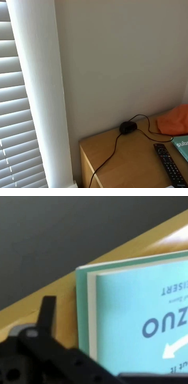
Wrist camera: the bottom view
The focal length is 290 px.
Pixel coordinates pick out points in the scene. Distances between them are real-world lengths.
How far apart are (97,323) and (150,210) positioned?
356 millimetres

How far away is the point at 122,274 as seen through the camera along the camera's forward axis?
171mm

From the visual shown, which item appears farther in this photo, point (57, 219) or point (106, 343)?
point (57, 219)

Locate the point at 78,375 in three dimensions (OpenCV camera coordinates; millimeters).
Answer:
(-5, 26, 87)

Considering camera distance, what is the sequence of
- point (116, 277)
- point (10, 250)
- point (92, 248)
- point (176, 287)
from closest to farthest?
1. point (116, 277)
2. point (176, 287)
3. point (10, 250)
4. point (92, 248)

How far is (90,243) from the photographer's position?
0.452m

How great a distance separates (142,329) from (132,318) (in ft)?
0.039

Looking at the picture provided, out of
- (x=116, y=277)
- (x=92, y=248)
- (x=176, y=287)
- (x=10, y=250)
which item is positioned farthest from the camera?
(x=92, y=248)

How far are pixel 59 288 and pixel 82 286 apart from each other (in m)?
0.027

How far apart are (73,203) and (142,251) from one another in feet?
0.778

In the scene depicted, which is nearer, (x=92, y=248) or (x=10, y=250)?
(x=10, y=250)

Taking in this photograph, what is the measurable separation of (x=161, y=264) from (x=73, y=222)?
0.267 metres

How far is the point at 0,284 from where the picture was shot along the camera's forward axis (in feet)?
1.336

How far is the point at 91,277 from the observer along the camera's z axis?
0.166 m

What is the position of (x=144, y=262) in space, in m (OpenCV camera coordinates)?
(0.033, -0.018, 0.190)

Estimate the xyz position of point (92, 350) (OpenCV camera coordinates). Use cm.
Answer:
(-0.1, 3.8, 18.1)

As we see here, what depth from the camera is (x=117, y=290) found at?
173 millimetres

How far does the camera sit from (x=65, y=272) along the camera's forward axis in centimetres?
45.0

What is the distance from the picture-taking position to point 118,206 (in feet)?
1.481

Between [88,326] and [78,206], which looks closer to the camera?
[88,326]

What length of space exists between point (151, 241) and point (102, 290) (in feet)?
0.230

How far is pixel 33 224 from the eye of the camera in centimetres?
39.9

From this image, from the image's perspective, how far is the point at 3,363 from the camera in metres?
0.110
